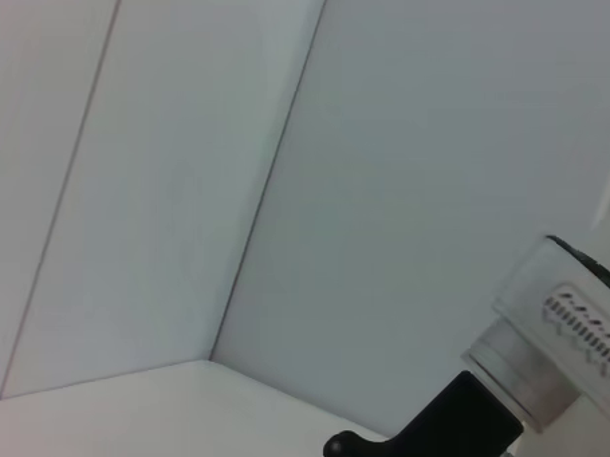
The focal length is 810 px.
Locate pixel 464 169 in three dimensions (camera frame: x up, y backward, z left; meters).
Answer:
(0.069, -0.967, -0.187)

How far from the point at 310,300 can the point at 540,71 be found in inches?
15.14

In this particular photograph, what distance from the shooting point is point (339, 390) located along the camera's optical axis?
1013 millimetres

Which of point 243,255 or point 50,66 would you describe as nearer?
point 50,66

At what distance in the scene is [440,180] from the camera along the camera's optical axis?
975 mm

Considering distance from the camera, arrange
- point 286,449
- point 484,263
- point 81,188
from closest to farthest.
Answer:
1. point 81,188
2. point 286,449
3. point 484,263

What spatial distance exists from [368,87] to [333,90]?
0.044m

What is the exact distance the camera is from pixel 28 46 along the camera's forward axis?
1.955 feet

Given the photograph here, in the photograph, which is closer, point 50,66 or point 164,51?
point 50,66

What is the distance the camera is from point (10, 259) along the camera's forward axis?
65.4 cm

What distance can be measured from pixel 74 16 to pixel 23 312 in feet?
0.822

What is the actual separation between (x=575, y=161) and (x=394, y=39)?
25.7 centimetres

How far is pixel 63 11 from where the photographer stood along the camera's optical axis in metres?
0.617

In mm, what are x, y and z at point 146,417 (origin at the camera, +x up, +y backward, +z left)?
(-184, -790, 154)

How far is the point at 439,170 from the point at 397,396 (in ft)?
0.907

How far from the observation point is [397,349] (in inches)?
38.94

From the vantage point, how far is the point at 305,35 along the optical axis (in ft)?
3.321

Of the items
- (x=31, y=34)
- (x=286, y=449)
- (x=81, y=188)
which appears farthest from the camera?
(x=286, y=449)

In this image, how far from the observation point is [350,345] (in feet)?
3.309

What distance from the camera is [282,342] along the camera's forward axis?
1.039m

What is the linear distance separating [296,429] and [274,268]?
0.223m

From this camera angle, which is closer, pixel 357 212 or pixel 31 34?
pixel 31 34

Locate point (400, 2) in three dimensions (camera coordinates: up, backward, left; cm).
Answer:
(27.3, -99.6, -11.4)
